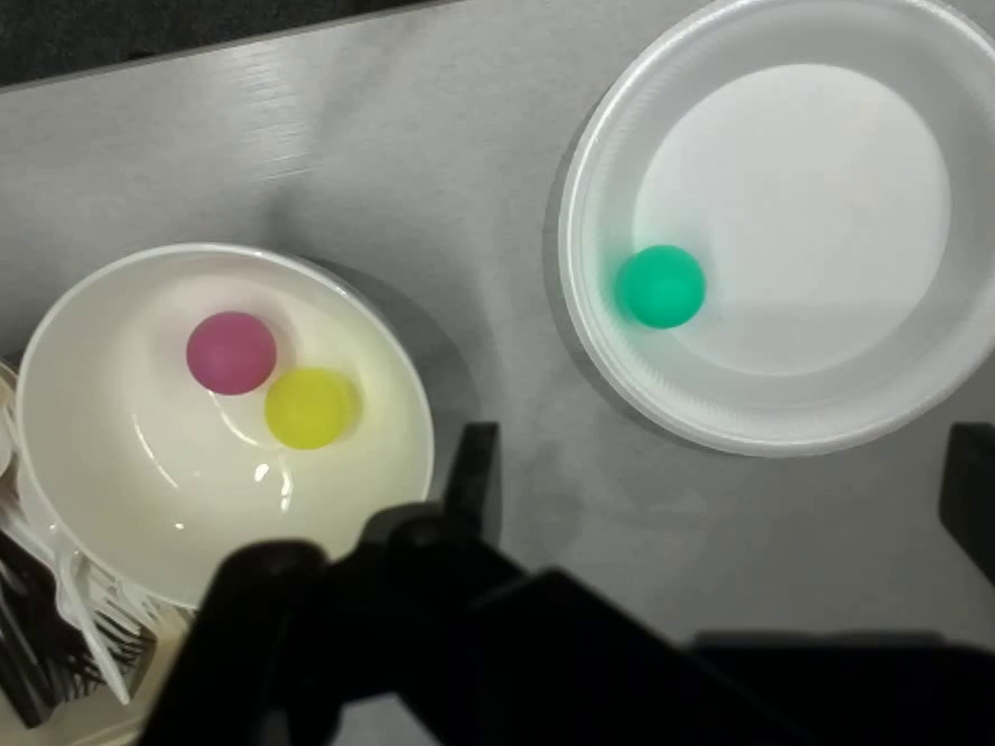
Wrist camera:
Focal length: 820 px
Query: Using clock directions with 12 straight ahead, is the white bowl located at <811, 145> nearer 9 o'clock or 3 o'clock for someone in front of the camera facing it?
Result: 9 o'clock
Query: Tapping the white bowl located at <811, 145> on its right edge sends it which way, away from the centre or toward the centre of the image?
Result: toward the centre
